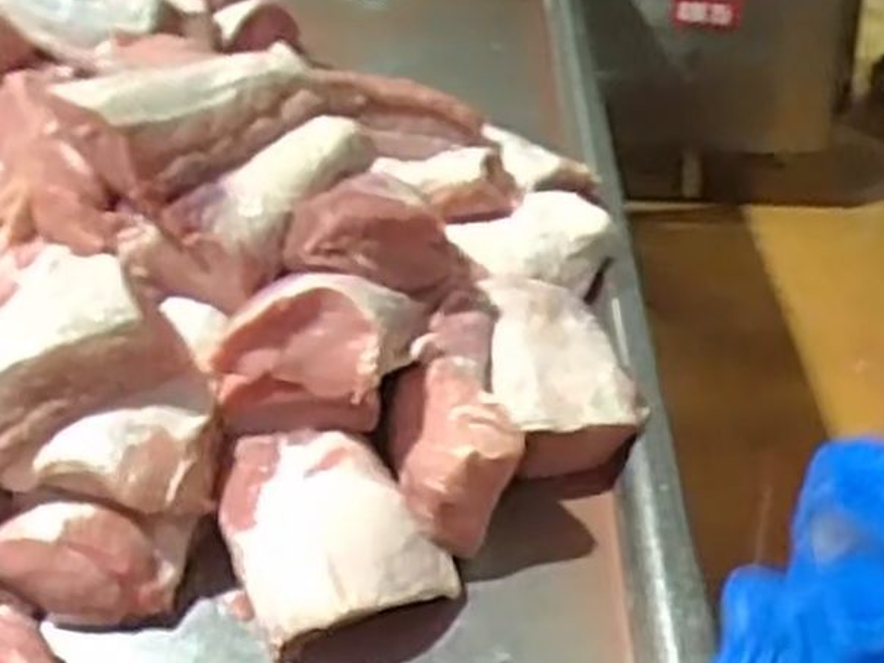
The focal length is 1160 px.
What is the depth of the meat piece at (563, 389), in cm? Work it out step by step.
Opposite edges: (531, 279), (591, 470)
Actual size ≈ 14.6 cm
Apparent size = sqrt((591 - 531)^2 + (470 - 279)^2) = 200 px
Depth = focal length * actual size / apparent size = 1160 * 14.6 / 200 = 84.7 cm
